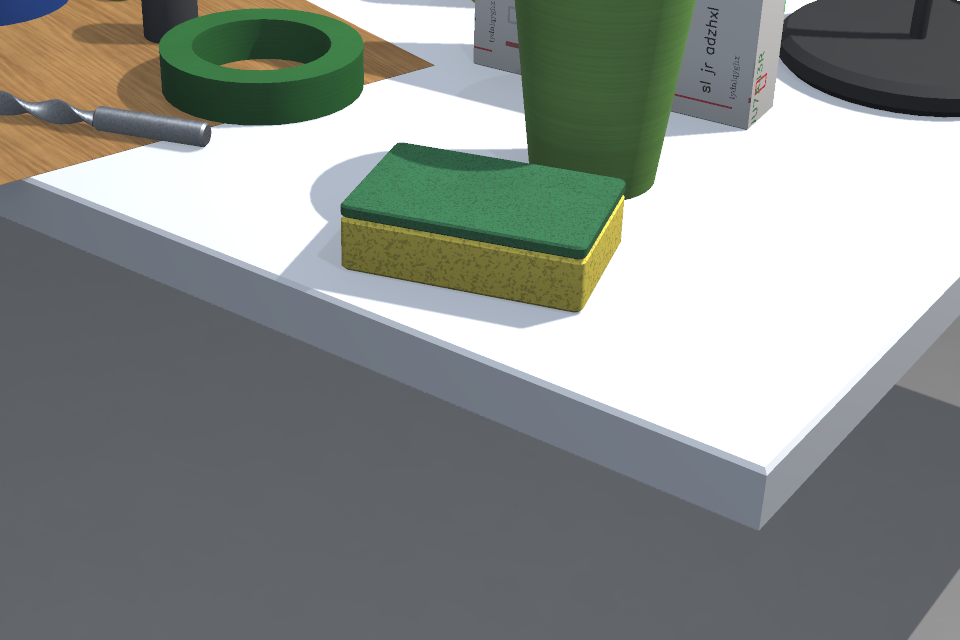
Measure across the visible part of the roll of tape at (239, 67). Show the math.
True span ≈ 10.8 cm
Edge pixels: (160, 67), (363, 67)
Apparent span = 363 - 160 = 203 px
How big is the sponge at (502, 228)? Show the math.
True span ≈ 12.5 cm
Edge pixels: (342, 202), (616, 248)
Apparent span = √((616 - 342)² + (248 - 202)²) = 278 px
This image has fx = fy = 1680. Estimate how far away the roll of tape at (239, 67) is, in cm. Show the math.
Distance = focal length × true span / apparent span = 1680 × 10.8 / 203 = 89.4 cm
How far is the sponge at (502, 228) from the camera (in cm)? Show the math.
Distance = focal length × true span / apparent span = 1680 × 12.5 / 278 = 75.5 cm
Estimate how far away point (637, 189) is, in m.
0.824
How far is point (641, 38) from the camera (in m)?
0.768
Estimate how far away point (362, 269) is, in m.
0.749
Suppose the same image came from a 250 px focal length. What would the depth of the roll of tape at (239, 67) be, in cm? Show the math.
Distance = focal length × true span / apparent span = 250 × 10.8 / 203 = 13.3 cm
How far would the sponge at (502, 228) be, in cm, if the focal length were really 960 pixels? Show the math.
Distance = focal length × true span / apparent span = 960 × 12.5 / 278 = 43.2 cm
